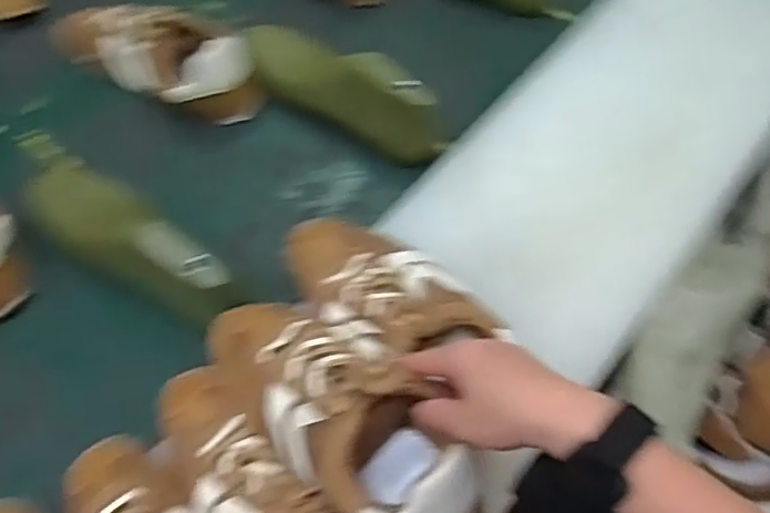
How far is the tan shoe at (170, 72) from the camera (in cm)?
76.6
